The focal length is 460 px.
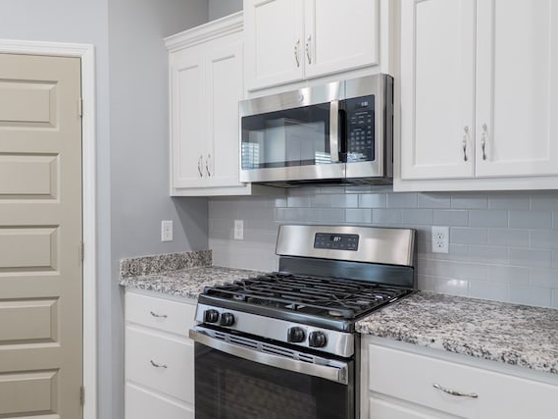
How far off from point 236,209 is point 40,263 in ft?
3.54

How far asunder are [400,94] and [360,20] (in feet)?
1.13

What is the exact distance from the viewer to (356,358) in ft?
5.09

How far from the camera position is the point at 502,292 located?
182 cm

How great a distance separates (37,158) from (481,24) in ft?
6.95

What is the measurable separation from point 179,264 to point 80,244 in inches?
22.0

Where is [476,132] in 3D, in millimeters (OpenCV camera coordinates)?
(684, -265, 1579)

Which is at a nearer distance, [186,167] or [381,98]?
[381,98]

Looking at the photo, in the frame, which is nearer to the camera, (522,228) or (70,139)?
(522,228)

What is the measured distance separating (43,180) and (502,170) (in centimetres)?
213

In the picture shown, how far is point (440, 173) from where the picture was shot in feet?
5.43

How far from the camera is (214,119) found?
2.43 meters

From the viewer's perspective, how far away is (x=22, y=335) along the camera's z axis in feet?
7.82

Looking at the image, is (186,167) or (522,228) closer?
(522,228)

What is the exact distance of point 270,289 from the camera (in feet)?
6.54

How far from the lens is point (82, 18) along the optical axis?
2437mm

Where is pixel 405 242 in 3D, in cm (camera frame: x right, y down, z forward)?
(56, 15, 202)

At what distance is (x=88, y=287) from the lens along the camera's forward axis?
8.06ft

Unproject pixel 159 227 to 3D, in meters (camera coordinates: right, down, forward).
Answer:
(-0.69, 0.10, 2.66)

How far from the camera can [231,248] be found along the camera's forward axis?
9.24 ft

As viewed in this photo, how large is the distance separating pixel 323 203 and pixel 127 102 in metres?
1.19
